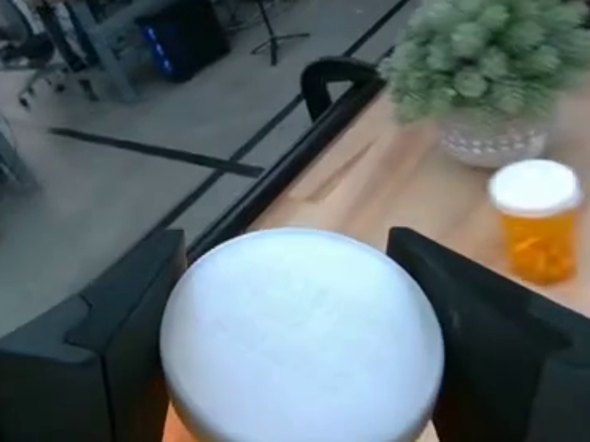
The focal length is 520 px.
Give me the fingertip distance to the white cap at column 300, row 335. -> roughly 3.1 centimeters
